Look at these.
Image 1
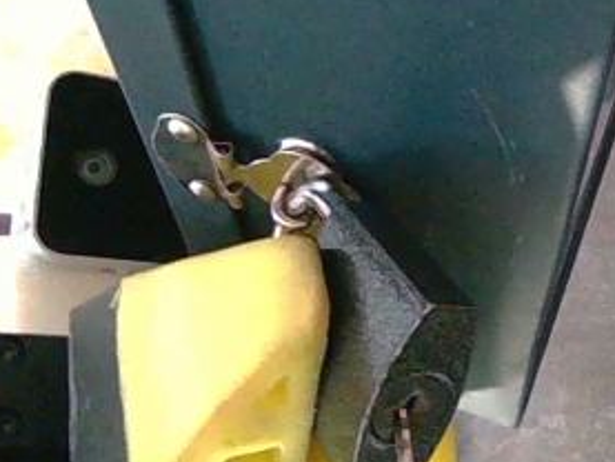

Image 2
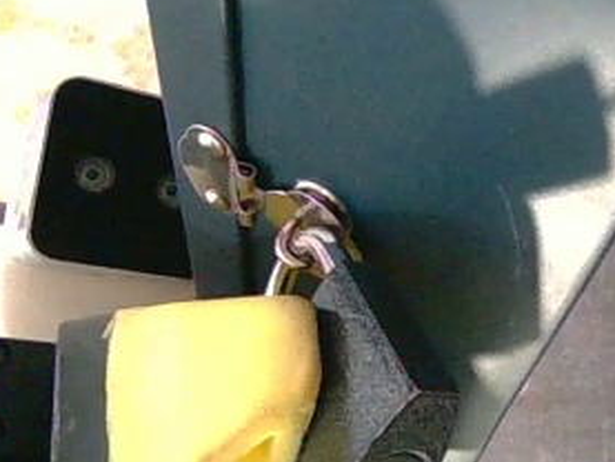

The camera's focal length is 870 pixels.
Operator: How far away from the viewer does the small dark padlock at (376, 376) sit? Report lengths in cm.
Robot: 11.0 centimeters
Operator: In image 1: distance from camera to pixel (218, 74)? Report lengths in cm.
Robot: 13.3 centimeters
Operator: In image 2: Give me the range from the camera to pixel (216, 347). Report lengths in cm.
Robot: 12.5 centimeters
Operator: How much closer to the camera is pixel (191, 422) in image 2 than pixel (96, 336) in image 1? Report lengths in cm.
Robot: 2.3 centimeters
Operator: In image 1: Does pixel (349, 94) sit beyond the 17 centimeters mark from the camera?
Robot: No
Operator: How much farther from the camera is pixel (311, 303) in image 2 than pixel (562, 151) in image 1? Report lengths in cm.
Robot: 2.3 centimeters
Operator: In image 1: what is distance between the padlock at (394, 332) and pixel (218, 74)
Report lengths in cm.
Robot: 5.0 centimeters
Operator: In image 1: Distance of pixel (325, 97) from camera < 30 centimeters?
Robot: Yes
